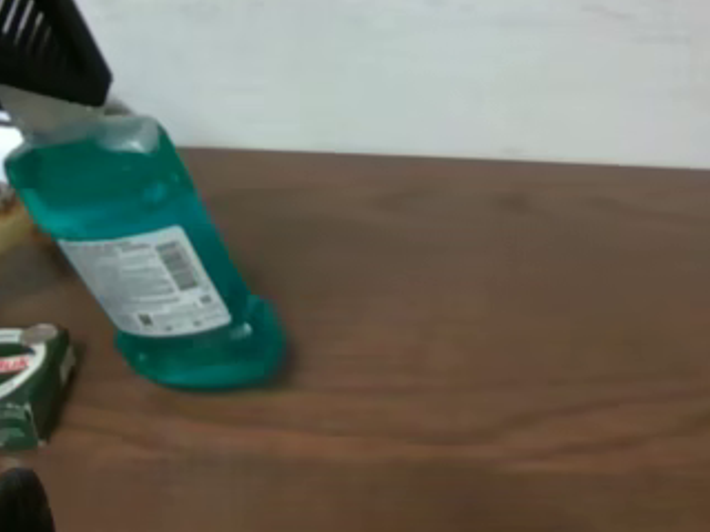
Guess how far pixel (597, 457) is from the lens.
32.3 centimetres
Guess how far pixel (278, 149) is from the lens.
62.2 centimetres
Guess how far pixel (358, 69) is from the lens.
58.3 centimetres
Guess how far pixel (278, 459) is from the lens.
32.4 centimetres
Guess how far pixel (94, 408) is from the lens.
35.0 centimetres
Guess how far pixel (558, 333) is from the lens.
40.4 centimetres
